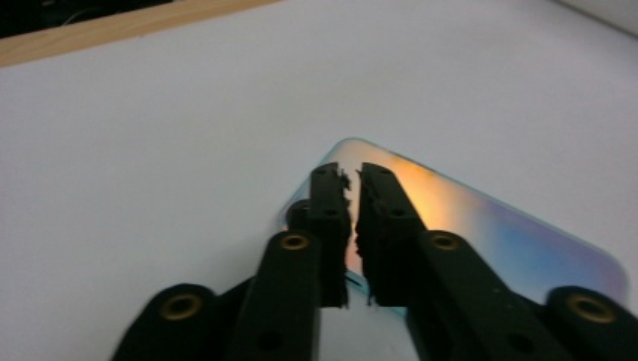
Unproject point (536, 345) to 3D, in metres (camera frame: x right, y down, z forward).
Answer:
(0.031, 0.023, 0.045)

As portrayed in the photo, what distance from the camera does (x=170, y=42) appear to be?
0.875 feet

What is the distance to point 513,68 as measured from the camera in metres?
0.25

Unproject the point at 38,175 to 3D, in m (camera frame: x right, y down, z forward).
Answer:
(-0.158, -0.003, 0.182)

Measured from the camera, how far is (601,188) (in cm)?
18.0

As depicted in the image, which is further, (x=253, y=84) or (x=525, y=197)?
(x=253, y=84)

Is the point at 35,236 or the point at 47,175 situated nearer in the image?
the point at 35,236

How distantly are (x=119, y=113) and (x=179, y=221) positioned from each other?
0.10 metres

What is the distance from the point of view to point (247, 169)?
187 mm

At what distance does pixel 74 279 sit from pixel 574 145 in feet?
0.92

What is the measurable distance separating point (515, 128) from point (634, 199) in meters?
0.07

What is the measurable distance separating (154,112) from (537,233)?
0.23 metres

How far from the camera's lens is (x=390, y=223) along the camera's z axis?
0.07 metres

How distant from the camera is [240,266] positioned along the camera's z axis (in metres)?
0.15

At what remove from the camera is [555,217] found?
6.64 inches

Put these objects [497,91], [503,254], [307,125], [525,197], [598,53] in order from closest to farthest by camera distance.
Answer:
[503,254], [525,197], [307,125], [497,91], [598,53]

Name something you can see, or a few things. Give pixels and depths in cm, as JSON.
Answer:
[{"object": "phone case", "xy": [482, 218], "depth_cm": 16.7}]

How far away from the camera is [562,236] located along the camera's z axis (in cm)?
15.9
